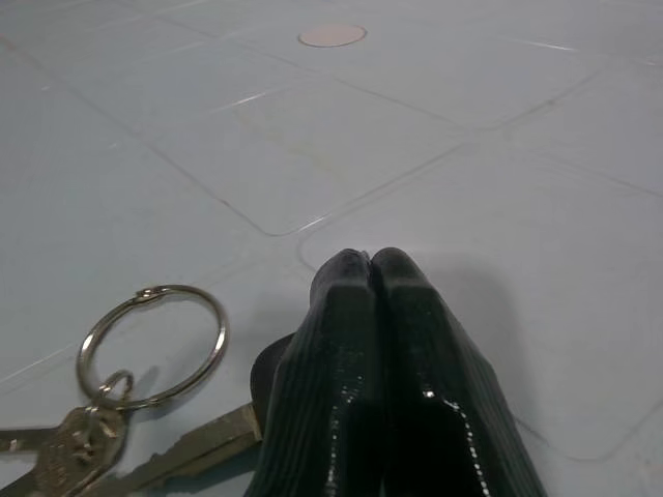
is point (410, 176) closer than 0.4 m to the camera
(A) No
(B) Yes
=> B
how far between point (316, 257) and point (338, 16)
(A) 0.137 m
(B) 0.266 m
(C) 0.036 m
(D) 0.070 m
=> B
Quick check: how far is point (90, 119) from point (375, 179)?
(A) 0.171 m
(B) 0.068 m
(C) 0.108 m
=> A
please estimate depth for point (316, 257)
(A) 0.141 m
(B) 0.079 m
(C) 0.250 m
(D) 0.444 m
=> A
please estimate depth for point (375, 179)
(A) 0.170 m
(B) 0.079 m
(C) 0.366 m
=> A
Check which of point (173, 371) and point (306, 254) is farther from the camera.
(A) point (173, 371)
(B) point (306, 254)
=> B
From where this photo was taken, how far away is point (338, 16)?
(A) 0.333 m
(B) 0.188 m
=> A
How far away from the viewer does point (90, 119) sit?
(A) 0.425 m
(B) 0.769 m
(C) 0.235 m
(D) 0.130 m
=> C
